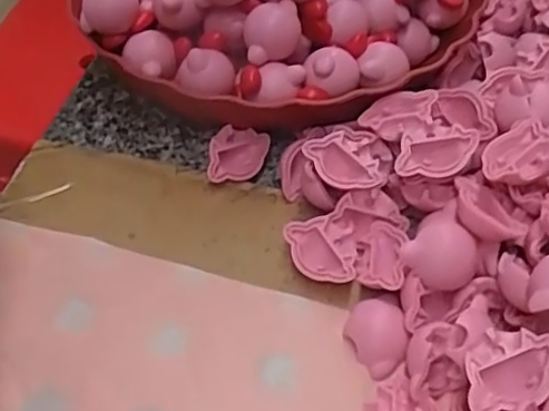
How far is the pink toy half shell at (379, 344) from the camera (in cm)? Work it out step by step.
Endpoints: (376, 298), (376, 380)
Real span ~ 3.4 cm
Span in pixels = 380 - 298 = 82 px
Focal length ~ 680 px
Depth = focal length * real span / span in pixels = 680 * 3.4 / 82 = 28.2 cm
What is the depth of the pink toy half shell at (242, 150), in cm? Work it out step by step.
Endpoints: (208, 153), (267, 153)
Real span ~ 3.0 cm
Span in pixels = 267 - 208 = 59 px
Depth = focal length * real span / span in pixels = 680 * 3.0 / 59 = 34.6 cm
